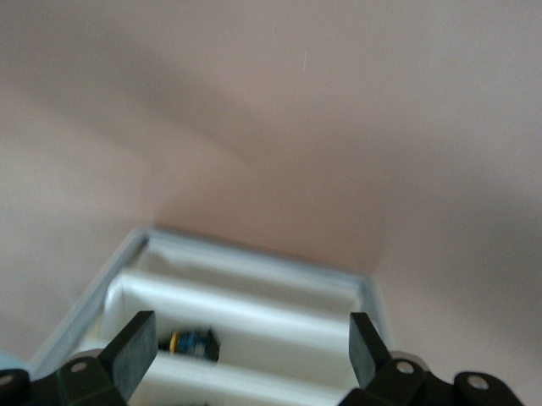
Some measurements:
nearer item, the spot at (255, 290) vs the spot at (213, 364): The spot at (213, 364).
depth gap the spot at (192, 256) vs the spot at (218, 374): 11 cm.
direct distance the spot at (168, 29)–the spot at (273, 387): 31 cm.
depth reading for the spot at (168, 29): 28 cm.
